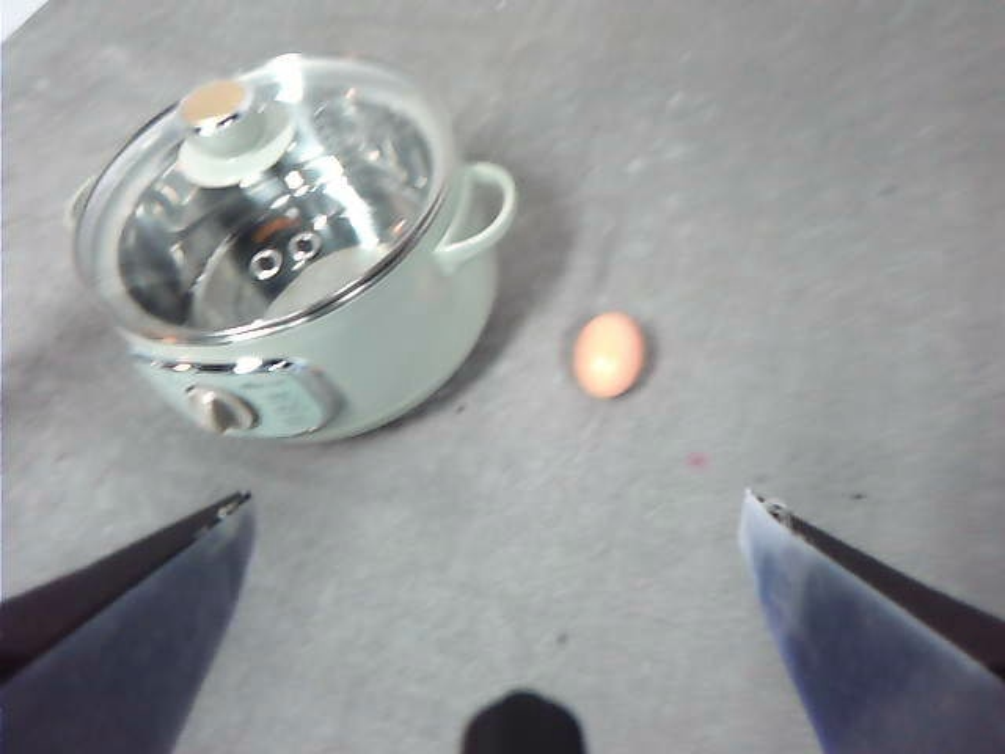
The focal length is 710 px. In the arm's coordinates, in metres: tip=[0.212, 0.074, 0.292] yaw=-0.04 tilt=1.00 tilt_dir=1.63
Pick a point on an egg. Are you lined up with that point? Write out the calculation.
Egg: at (608, 357)
Going straight down, the gripper lands at: (597, 746)
Offset right in the picture ≈ 0.023 m
Offset up in the picture ≈ 0.209 m
Picture right, in the arm's axes = (cos(yaw), sin(yaw)) = (cos(-0.04), sin(-0.04)) = (0.999, -0.040)
Picture up, in the arm's axes = (-sin(yaw), cos(yaw)) = (0.040, 0.999)
Move = offset right × picture right + offset up × picture up = 0.023 × (0.999, -0.040) + 0.209 × (0.040, 0.999) = (0.031, 0.208) m
Goal = tip + move = (0.212, 0.074) + (0.031, 0.208) = (0.243, 0.282) m
Distance to move = √(0.031² + 0.208²) = 0.210 m
Lined up (within 0.02 m)? 0.210 ≥ 0.02, so no
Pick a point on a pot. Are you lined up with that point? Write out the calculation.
Pot: at (291, 234)
Going straight down, the gripper lands at: (597, 746)
Offset right in the picture ≈ -0.198 m
Offset up in the picture ≈ 0.326 m
Picture right, in the arm's axes = (cos(yaw), sin(yaw)) = (cos(-0.04), sin(-0.04)) = (0.999, -0.040)
Picture up, in the arm's axes = (-sin(yaw), cos(yaw)) = (0.040, 0.999)
Move = offset right × picture right + offset up × picture up = -0.198 × (0.999, -0.040) + 0.326 × (0.040, 0.999) = (-0.185, 0.334) m
Goal = tip + move = (0.212, 0.074) + (-0.185, 0.334) = (0.027, 0.408) m
Distance to move = √((-0.185)² + 0.334²) = 0.382 m
Lined up (within 0.02 m)? 0.382 ≥ 0.02, so no
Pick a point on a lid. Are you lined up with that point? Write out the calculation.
Lid: at (270, 195)
Going straight down, the gripper lands at: (597, 746)
Offset right in the picture ≈ -0.199 m
Offset up in the picture ≈ 0.331 m
Picture right, in the arm's axes = (cos(yaw), sin(yaw)) = (cos(-0.04), sin(-0.04)) = (0.999, -0.040)
Picture up, in the arm's axes = (-sin(yaw), cos(yaw)) = (0.040, 0.999)
Move = offset right × picture right + offset up × picture up = -0.199 × (0.999, -0.040) + 0.331 × (0.040, 0.999) = (-0.186, 0.339) m
Goal = tip + move = (0.212, 0.074) + (-0.186, 0.339) = (0.026, 0.413) m
Distance to move = √((-0.186)² + 0.339²) = 0.387 m
Lined up (within 0.02 m)? 0.387 ≥ 0.02, so no
